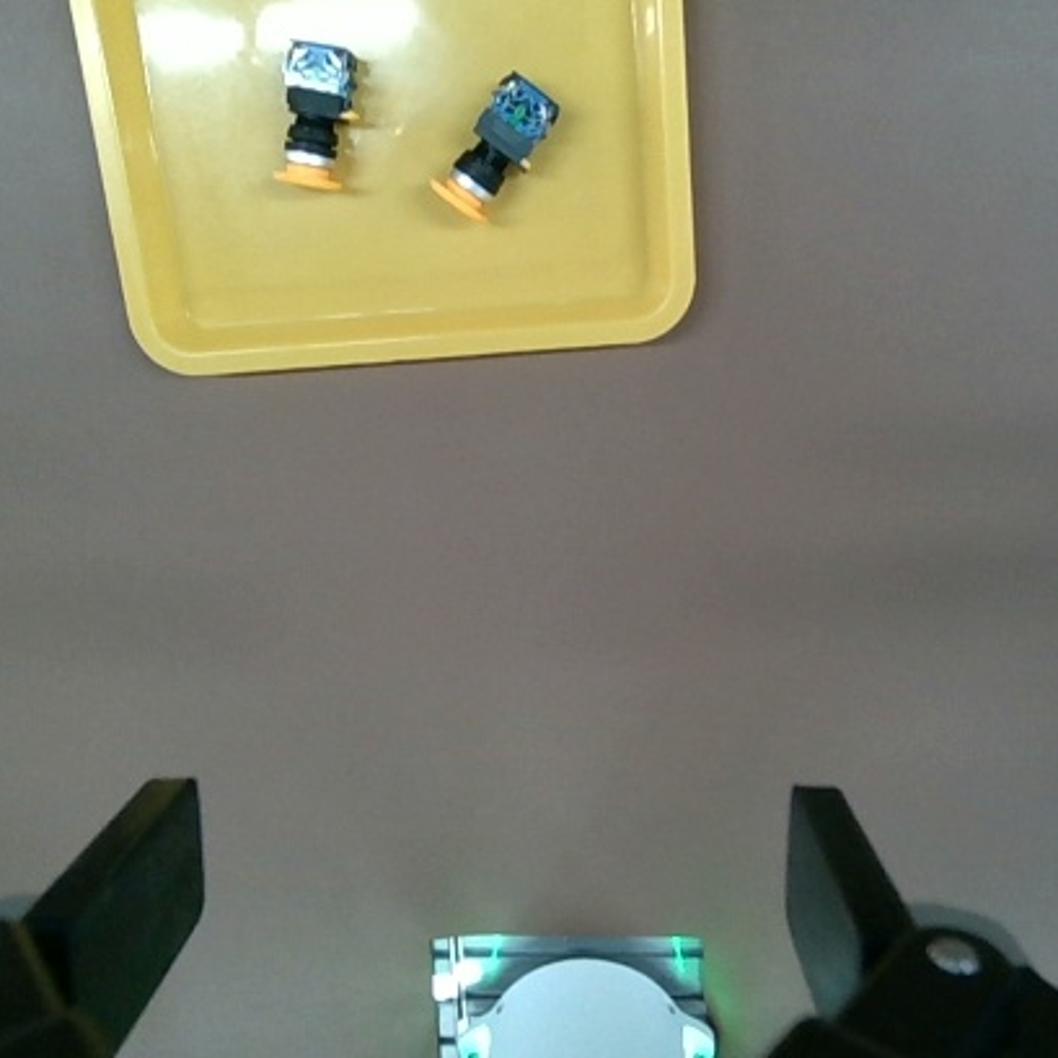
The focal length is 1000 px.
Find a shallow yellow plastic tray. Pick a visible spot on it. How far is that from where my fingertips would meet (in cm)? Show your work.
Where the fingertips would meet: at (504, 805), depth ≈ 16.4 cm
Shallow yellow plastic tray: at (640, 102), depth ≈ 57.8 cm
Forward = object depth − fingertip depth = 57.8 − 16.4 = 41.4 cm
Right of the fingertips ≈ 5.1 cm
Down from the fingertips ≈ -25.6 cm
Total distance = √(forward² + right² + down²) = √(41.4² + 5.1² + (-25.6)²) = 48.9 cm
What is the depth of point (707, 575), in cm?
65.1
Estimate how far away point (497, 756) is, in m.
0.690
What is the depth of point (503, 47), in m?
0.574
